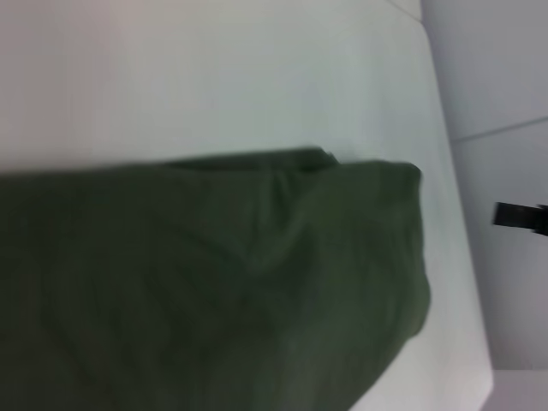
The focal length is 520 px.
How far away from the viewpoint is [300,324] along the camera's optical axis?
15.50 inches

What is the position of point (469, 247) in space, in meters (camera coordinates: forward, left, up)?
(0.846, -0.324, -0.062)

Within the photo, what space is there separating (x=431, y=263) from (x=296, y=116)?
1.063ft

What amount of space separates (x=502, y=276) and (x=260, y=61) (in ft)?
1.982

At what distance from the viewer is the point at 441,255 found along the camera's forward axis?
714 mm

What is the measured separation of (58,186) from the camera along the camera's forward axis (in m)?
0.244

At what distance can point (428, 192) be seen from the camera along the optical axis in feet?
2.344

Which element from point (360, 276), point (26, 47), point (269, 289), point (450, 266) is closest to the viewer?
point (26, 47)

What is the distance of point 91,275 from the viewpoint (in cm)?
24.9

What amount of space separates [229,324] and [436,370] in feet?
1.270

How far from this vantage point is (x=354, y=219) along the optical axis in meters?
0.476

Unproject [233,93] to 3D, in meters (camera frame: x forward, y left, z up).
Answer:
(0.381, 0.026, 0.084)

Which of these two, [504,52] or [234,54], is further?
[504,52]

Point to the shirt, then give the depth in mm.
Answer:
[214,282], 323 mm

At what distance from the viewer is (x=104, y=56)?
290 millimetres

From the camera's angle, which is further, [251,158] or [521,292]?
[521,292]

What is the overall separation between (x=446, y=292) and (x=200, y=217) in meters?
0.484

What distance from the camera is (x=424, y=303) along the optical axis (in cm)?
55.7
